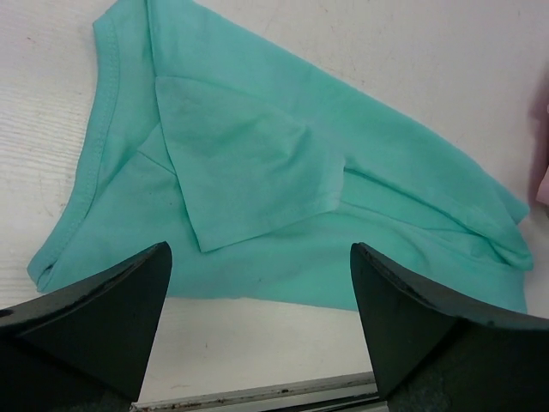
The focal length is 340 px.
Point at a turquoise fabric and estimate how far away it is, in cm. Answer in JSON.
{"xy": [229, 152], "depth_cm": 28.4}
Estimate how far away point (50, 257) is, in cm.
22.3
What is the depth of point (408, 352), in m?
0.087
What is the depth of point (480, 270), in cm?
44.8
